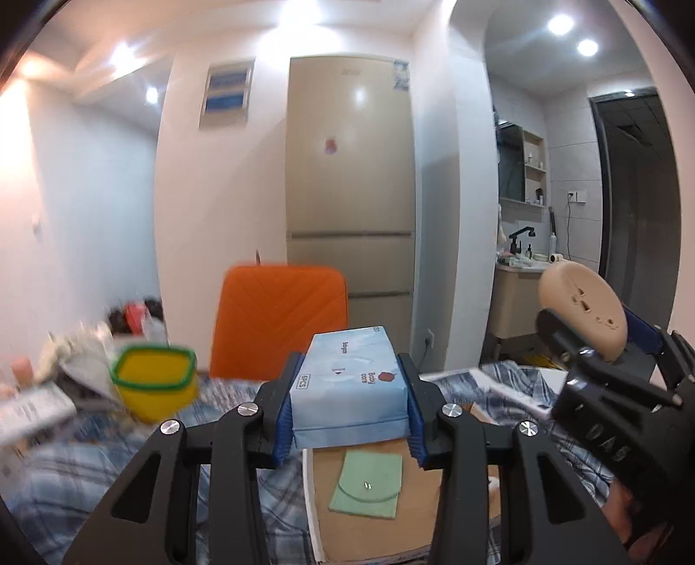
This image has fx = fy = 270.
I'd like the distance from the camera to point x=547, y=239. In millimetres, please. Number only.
1678
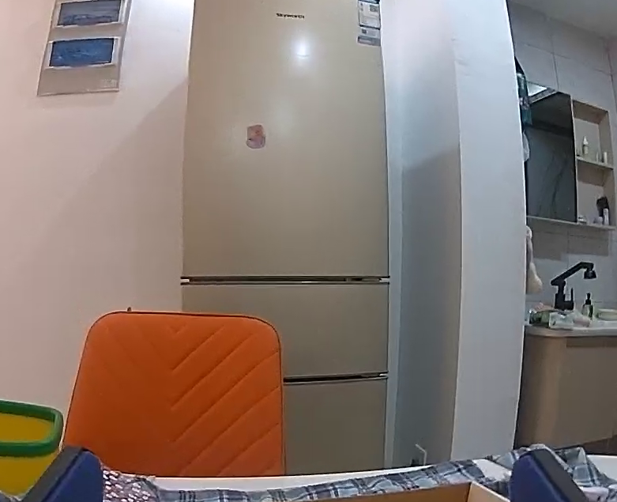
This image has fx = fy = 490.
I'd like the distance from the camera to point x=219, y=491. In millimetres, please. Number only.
460
